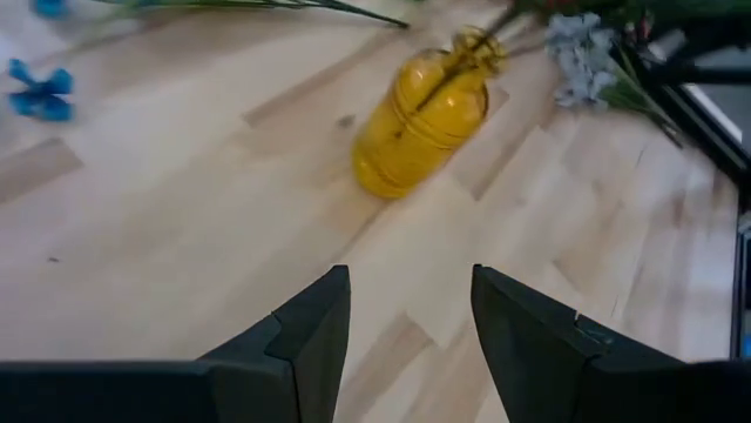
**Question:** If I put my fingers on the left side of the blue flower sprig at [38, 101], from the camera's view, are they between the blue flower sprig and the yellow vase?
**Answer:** No

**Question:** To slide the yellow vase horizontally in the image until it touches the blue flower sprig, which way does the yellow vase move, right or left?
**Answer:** Left

